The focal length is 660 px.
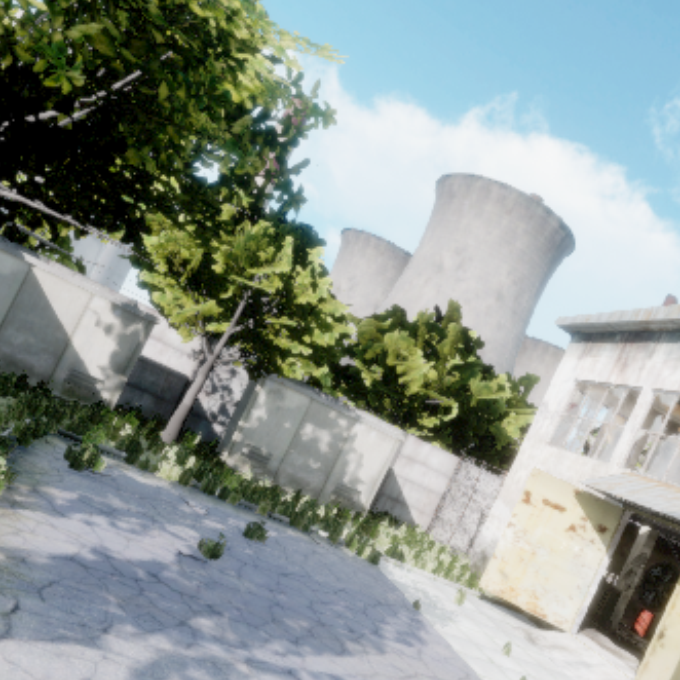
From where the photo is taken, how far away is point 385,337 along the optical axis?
86.9ft

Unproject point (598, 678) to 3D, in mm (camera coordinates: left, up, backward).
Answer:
(-6118, -8033, -14048)

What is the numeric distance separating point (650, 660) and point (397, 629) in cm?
713

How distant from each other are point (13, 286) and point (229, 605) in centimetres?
1427

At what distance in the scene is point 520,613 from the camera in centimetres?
1914

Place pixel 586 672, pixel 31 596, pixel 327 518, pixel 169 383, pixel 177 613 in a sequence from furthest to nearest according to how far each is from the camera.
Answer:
pixel 169 383 > pixel 327 518 > pixel 586 672 > pixel 177 613 > pixel 31 596

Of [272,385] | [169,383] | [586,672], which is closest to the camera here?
[586,672]

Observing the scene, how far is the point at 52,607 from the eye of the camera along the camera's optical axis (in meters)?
7.25

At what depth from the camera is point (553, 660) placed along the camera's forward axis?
14.7m

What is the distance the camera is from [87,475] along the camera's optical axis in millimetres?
13420

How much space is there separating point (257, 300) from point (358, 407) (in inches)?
410

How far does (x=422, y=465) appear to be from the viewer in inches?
1087

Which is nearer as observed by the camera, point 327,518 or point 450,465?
point 327,518

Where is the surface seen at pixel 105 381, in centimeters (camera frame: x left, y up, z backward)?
(694, -140, -2101)

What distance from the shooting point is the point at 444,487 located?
27.9 metres

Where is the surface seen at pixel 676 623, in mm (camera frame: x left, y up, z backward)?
(-8004, -6734, -14029)

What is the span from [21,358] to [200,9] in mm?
16018

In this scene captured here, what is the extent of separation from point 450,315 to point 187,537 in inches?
741

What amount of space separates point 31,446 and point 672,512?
13.9 meters

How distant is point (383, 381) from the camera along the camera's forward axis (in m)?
28.2

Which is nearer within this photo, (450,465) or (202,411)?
(202,411)

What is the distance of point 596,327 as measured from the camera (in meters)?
22.7

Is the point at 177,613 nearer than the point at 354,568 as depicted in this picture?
Yes
